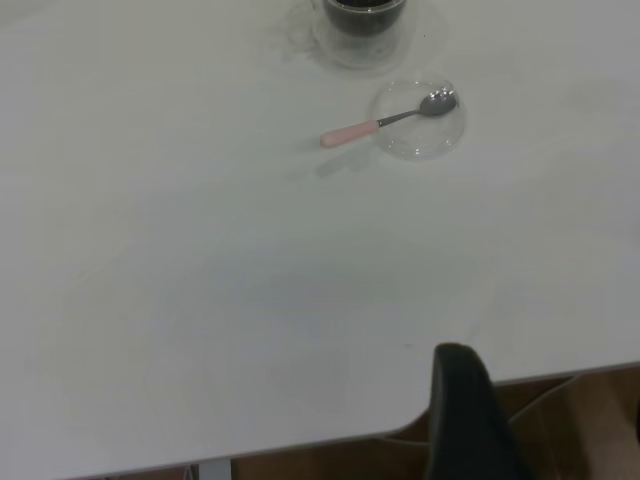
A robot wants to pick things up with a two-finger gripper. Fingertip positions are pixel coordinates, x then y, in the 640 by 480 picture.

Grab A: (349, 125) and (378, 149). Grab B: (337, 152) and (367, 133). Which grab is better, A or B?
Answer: A

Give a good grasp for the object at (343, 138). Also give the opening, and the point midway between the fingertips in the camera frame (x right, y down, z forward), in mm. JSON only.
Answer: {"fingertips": [[335, 127], [370, 164]], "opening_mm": 50, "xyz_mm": [23, -90, 536]}

